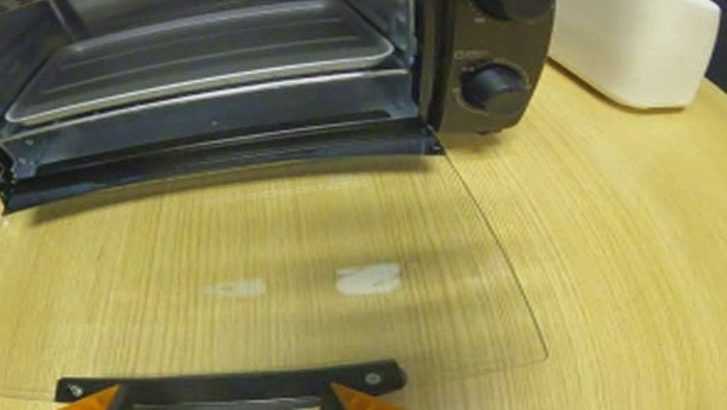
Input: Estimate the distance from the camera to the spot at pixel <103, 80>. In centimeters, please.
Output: Depth: 25.3 centimeters.
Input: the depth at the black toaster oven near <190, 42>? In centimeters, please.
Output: About 28.8 centimeters from the camera.
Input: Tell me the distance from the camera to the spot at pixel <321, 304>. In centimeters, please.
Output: Depth: 22.9 centimeters.
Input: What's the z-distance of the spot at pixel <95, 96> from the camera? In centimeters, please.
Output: I'd say 23.5 centimeters.
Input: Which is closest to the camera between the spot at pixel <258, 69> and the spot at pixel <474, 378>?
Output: That's the spot at pixel <474, 378>.
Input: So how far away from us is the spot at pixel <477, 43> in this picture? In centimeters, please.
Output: 21.4 centimeters, roughly.
